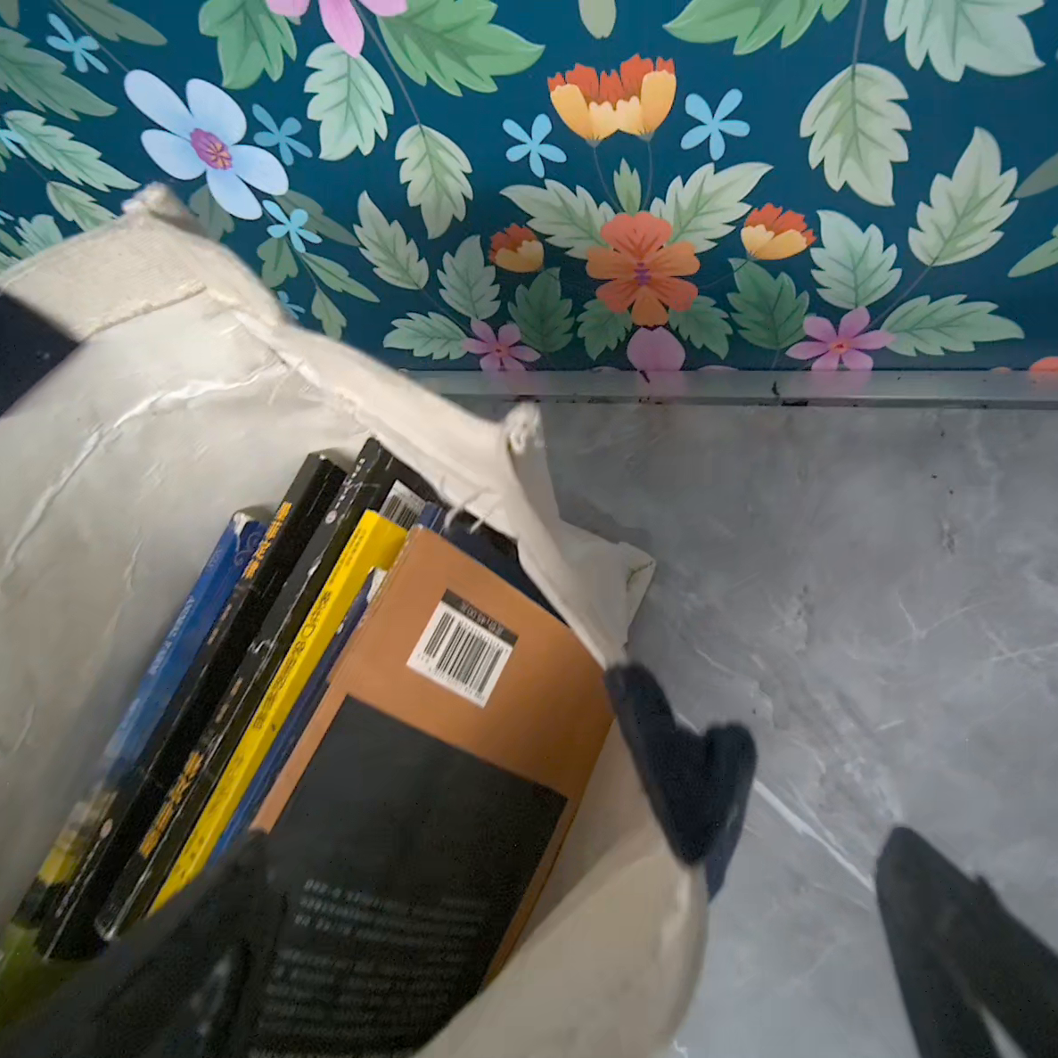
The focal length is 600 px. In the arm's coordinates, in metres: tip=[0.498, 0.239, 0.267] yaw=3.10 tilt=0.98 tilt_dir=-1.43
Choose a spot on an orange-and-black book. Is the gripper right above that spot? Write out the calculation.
Orange-and-black book: at (133, 807)
Where the gripper would land: (690, 868)
Gap right in the image ≈ -0.198 m
Gap up in the image ≈ 0.016 m
Image right, in the arm's axes = (cos(yaw), sin(yaw)) = (cos(3.10), sin(3.10)) = (-0.999, 0.042)
Image up, in the arm's axes = (-sin(yaw), cos(yaw)) = (-0.042, -0.999)
Move = gap right * image right + gap up * image up = -0.198 * (-0.999, 0.042) + 0.016 * (-0.042, -0.999) = (0.197, -0.024) m
New position = tip + move = (0.498, 0.239) + (0.197, -0.024) = (0.695, 0.215) m
Length of the move = sqrt(0.197^2 + (-0.024)^2) = 0.198 m
Lined up (within 0.02 m)? 0.198 >= 0.02, so no
